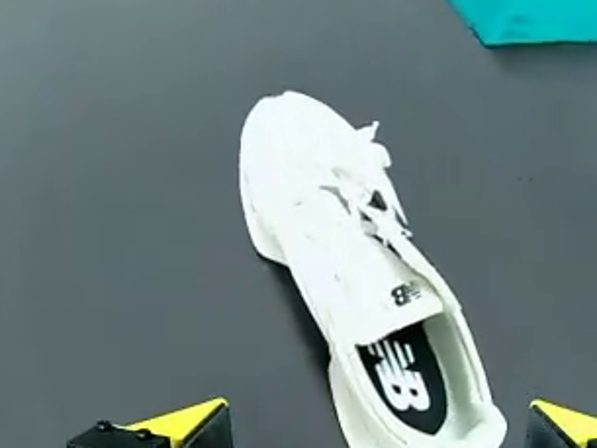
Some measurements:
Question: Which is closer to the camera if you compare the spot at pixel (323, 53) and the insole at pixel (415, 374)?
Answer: the insole at pixel (415, 374)

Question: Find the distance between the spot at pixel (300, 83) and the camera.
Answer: 37.7 cm

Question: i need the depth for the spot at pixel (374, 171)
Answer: 25.6 cm

